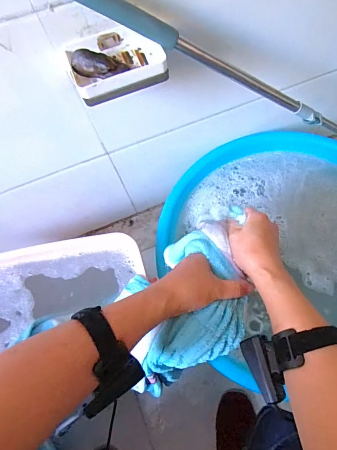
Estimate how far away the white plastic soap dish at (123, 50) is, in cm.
46.0
